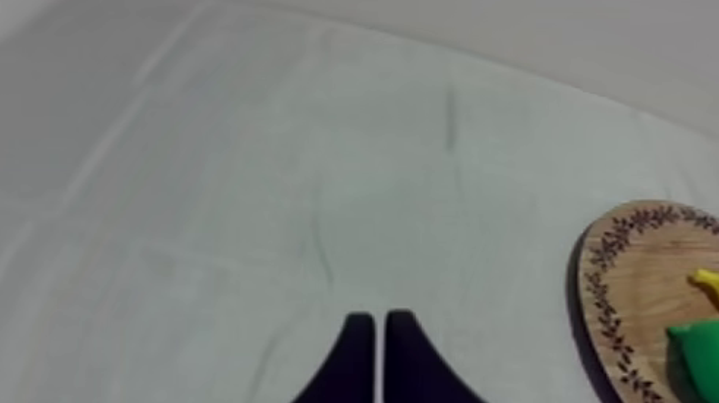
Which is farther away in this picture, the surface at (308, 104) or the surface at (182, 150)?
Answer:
surface at (308, 104)
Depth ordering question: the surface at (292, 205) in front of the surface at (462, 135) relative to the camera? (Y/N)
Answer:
Y
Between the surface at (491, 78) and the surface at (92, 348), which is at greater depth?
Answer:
surface at (491, 78)
